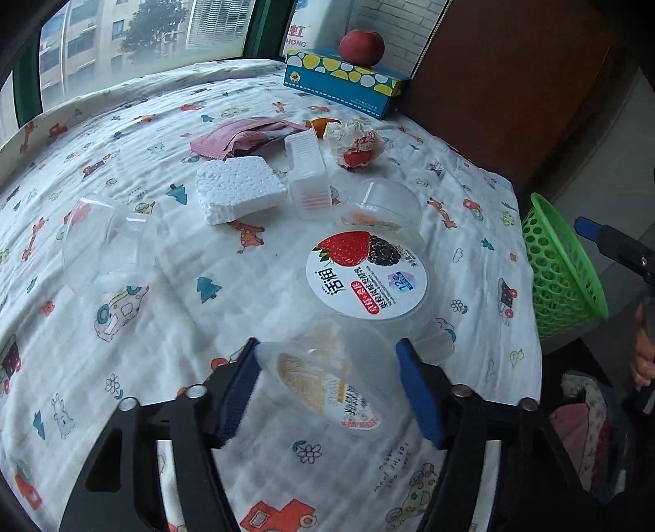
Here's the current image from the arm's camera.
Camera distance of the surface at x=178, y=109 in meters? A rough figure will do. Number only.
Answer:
0.27
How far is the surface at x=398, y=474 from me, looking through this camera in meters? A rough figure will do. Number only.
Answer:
0.11
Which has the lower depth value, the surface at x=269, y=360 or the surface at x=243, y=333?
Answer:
surface at x=269, y=360
